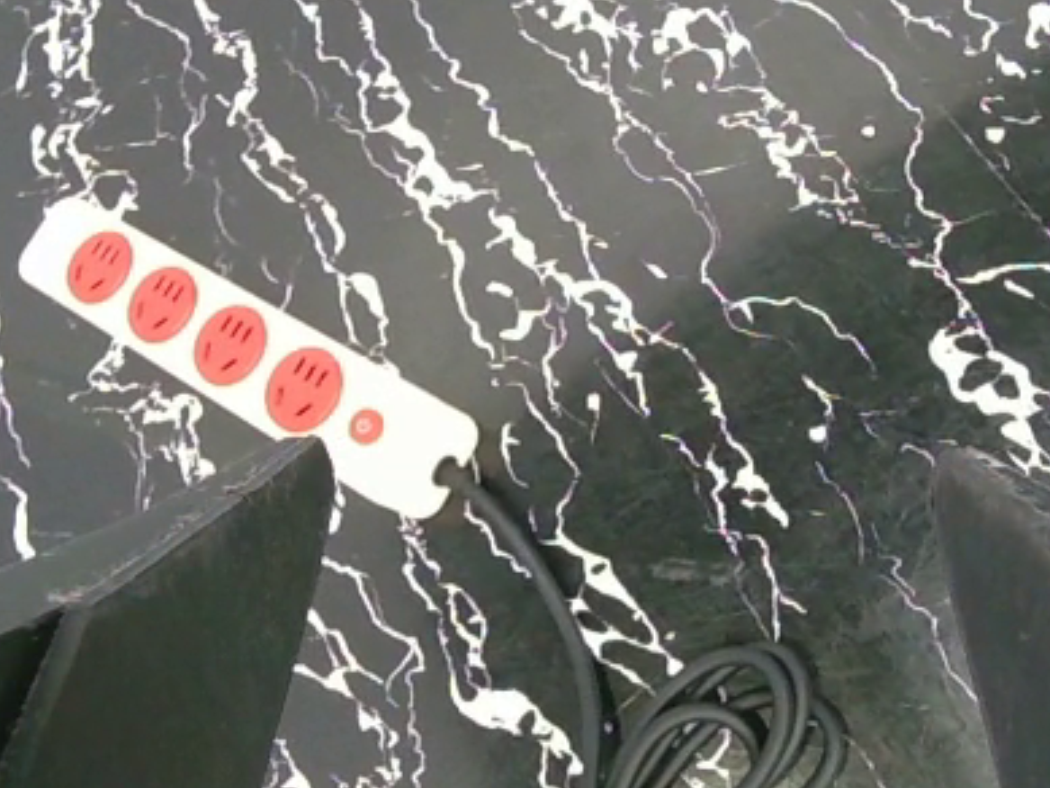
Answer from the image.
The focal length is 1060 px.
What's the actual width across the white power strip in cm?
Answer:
4.6
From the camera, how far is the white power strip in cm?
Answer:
43.9
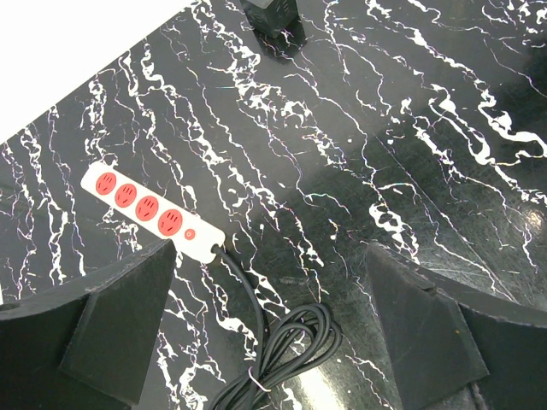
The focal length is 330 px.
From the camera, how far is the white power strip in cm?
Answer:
40.9
